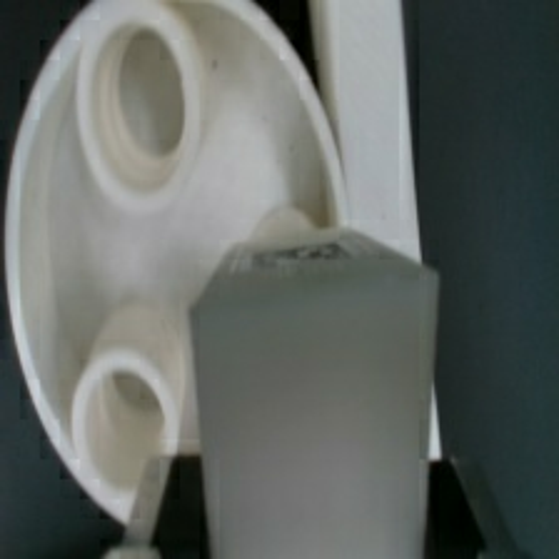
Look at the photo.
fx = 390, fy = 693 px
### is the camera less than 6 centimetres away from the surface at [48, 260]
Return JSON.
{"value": false}

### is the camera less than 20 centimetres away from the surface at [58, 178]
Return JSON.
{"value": true}

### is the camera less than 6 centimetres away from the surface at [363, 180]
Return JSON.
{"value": false}

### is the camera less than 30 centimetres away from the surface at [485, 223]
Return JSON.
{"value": true}

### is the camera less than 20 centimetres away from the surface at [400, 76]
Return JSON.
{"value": true}

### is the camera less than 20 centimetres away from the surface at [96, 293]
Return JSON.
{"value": true}

